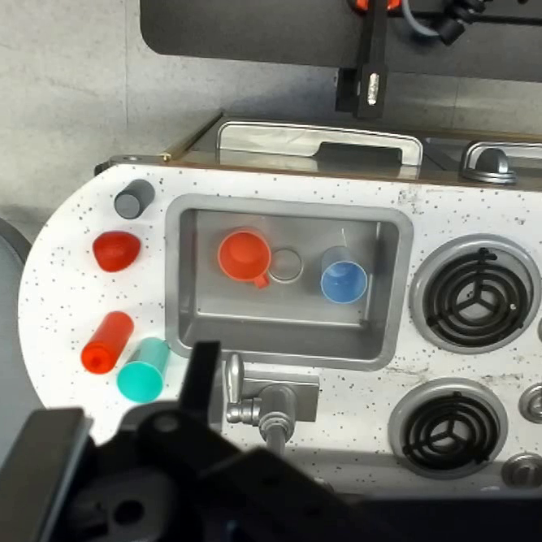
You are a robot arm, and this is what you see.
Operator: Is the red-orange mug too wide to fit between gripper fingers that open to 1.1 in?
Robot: Yes
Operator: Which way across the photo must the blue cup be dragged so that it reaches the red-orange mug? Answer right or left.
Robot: Left
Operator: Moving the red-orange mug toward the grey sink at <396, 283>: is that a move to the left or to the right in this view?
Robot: Right
